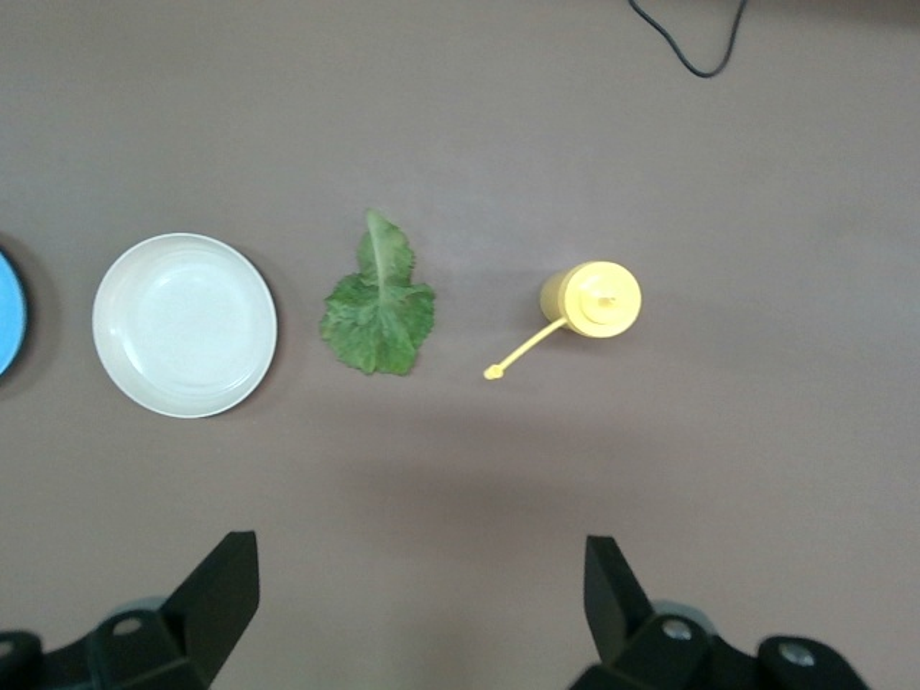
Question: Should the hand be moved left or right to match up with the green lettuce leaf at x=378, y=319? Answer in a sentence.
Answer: To line up with the green lettuce leaf at x=378, y=319, the gripper must shift left.

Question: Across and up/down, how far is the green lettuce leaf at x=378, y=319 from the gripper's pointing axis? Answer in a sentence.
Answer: The alignment correction needed for the green lettuce leaf at x=378, y=319 in the gripper frame is 76 millimeters left and 39 millimeters up.

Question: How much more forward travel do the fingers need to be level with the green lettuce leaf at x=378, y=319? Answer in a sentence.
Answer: Along where the gripper points, the separation between its tips and the green lettuce leaf at x=378, y=319 is 440 millimeters.

